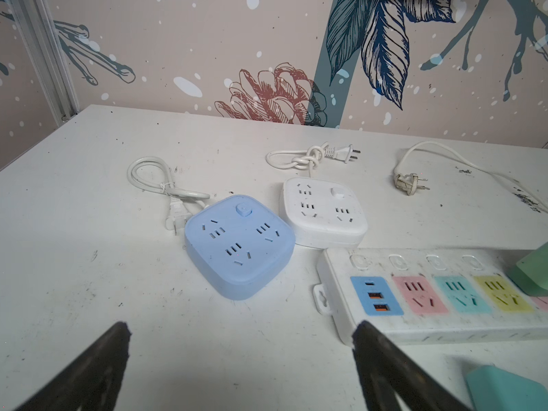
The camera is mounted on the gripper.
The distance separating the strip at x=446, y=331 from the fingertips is 0.193 m.
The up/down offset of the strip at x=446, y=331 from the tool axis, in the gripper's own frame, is 0.082 m down.
